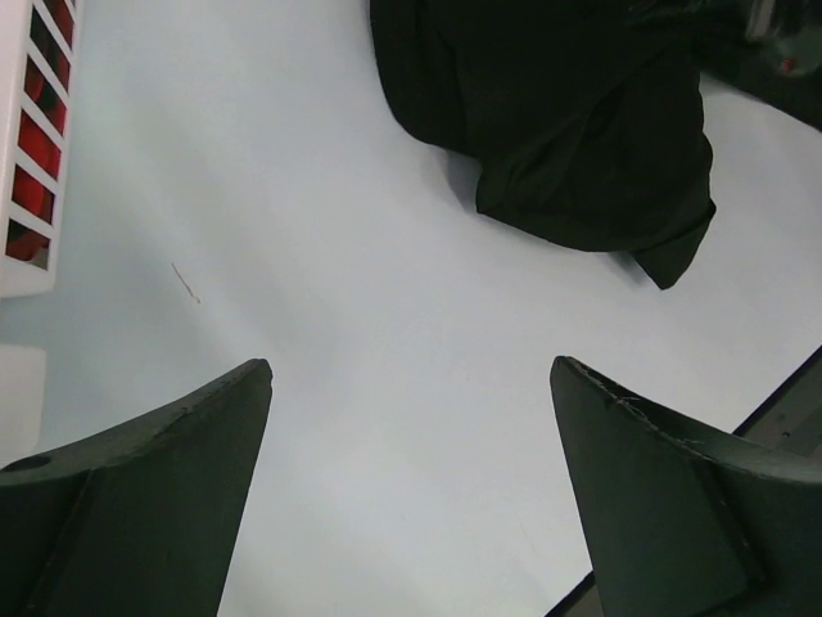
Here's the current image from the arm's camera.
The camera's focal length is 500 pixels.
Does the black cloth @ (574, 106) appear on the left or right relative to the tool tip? Right.
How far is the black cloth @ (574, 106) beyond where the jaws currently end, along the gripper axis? Approx. 0.220 metres.
